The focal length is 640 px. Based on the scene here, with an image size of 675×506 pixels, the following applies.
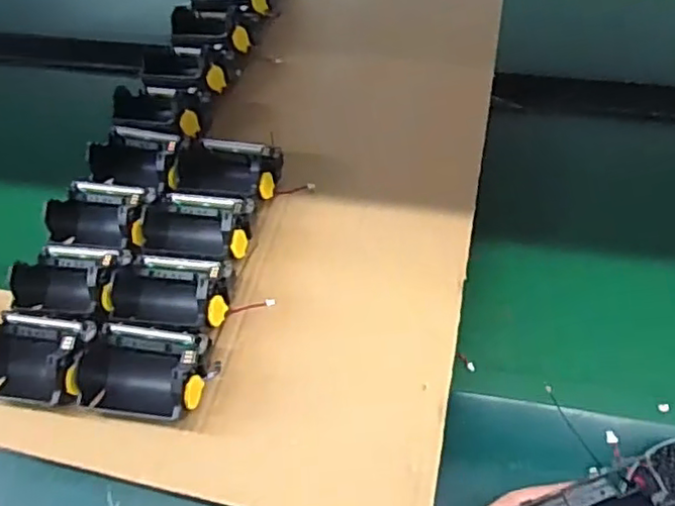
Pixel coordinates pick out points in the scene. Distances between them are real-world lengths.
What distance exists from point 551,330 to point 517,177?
13.9cm

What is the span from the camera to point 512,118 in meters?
0.58

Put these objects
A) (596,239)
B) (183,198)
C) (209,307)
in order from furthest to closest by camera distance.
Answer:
(596,239) → (183,198) → (209,307)

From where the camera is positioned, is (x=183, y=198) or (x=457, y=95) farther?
(x=457, y=95)

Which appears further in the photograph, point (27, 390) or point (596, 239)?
point (596, 239)

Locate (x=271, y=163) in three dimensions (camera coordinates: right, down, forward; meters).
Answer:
(-0.049, -0.067, 0.469)

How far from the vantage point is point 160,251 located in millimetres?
436

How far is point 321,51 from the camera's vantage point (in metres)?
0.58

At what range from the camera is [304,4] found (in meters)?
0.61

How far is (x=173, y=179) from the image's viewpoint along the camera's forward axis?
47.3cm

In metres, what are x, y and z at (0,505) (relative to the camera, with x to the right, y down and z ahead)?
(-0.222, 0.166, 0.426)

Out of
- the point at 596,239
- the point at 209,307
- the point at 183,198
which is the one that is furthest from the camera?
the point at 596,239

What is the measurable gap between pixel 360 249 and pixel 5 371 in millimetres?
248

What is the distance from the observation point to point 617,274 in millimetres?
499

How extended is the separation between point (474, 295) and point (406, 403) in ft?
0.42

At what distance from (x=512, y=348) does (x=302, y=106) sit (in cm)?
26.1

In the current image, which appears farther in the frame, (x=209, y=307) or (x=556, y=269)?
(x=556, y=269)

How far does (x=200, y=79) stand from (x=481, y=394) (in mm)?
326

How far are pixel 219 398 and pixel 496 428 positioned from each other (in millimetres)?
187

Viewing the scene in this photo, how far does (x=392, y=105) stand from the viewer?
0.54 metres

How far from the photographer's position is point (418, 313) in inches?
16.81

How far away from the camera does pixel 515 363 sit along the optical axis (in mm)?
464

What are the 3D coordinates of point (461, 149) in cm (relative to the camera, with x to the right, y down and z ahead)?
(10.0, -8.4, 51.3)
